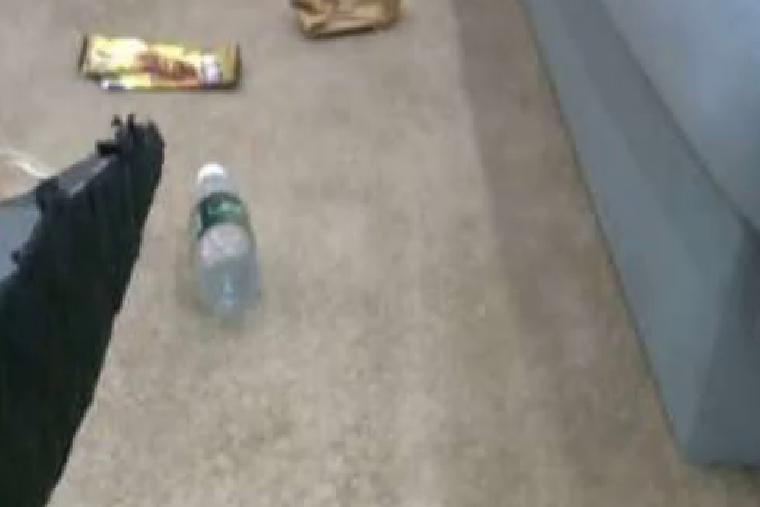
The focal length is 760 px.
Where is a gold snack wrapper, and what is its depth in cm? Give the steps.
Pixel: (122, 63)
Edges: (80, 61), (240, 72)
Size in the image = √((240 - 80)² + (72 - 61)²) = 160 px
Actual size ≈ 20.9 cm
Depth = focal length · actual size / size in the image = 760 · 20.9 / 160 = 99.3 cm
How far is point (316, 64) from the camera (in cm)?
108.6
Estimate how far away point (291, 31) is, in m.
1.16
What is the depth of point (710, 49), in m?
0.52
